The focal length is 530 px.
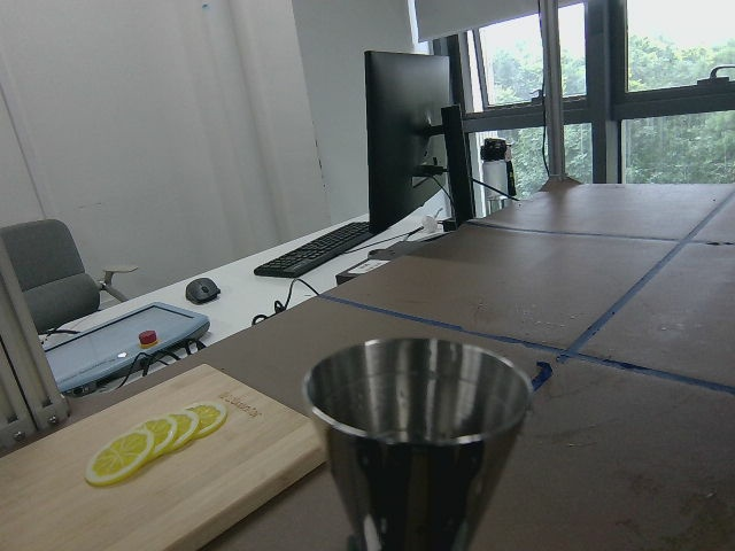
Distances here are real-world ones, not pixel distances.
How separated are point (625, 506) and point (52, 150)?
2.501 meters

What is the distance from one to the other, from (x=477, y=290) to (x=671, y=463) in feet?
1.275

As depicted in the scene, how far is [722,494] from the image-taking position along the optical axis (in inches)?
13.54

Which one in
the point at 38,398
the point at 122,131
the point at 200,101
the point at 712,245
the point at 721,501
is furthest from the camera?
the point at 200,101

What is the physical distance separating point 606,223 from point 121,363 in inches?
34.30

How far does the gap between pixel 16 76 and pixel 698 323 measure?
2484 millimetres

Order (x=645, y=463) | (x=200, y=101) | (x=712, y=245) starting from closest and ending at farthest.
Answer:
(x=645, y=463), (x=712, y=245), (x=200, y=101)

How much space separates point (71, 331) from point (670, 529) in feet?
3.638

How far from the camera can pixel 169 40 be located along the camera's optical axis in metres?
2.533

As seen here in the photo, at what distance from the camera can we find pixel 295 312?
0.767m

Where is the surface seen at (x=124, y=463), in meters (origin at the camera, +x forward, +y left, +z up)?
(0.437, 0.200, -0.152)

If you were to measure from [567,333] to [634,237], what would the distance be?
1.213ft

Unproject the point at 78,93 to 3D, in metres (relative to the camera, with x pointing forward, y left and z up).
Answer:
(2.282, 1.240, 0.794)

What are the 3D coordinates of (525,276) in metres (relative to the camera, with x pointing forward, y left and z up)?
(0.769, -0.226, 0.004)

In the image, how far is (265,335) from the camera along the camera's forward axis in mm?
706

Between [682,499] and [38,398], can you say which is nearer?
[682,499]

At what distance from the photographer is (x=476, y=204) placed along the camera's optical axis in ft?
4.318

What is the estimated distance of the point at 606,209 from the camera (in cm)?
104.7

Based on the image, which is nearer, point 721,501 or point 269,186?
point 721,501

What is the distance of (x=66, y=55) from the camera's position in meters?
2.229

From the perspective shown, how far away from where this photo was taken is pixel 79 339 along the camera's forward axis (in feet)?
3.325

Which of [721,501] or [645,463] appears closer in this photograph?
[721,501]

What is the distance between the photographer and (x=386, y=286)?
2.674 feet
